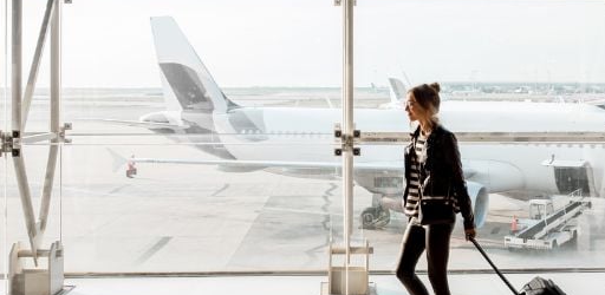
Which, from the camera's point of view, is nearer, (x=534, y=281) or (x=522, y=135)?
(x=534, y=281)

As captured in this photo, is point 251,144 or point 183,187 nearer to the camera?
point 251,144

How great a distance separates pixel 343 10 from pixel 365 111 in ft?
2.45

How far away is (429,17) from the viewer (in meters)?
5.66

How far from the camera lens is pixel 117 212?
22.7 ft

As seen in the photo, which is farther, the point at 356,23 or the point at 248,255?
the point at 248,255

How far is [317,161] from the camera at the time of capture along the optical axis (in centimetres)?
583

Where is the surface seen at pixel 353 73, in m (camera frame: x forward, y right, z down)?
(4.88, 0.30, -0.42)

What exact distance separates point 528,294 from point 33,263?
297 centimetres

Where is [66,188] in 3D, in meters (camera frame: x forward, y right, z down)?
(5.98, -1.59, 0.27)

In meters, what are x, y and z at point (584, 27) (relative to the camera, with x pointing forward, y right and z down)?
(5.62, 1.91, -0.81)

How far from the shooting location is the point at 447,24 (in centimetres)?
571

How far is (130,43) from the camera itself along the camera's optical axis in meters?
5.93

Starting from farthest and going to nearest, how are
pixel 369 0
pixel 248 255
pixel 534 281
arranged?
pixel 248 255
pixel 369 0
pixel 534 281

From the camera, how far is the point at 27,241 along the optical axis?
17.0ft

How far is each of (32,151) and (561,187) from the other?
3.73 meters

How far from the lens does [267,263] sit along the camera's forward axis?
6.49 m

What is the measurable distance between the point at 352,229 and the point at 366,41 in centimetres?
138

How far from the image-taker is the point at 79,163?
6025 mm

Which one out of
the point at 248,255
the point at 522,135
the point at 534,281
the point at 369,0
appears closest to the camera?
the point at 534,281

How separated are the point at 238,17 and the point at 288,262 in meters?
1.91

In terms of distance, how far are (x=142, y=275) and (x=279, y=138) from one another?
126 centimetres

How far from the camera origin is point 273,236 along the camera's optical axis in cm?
665
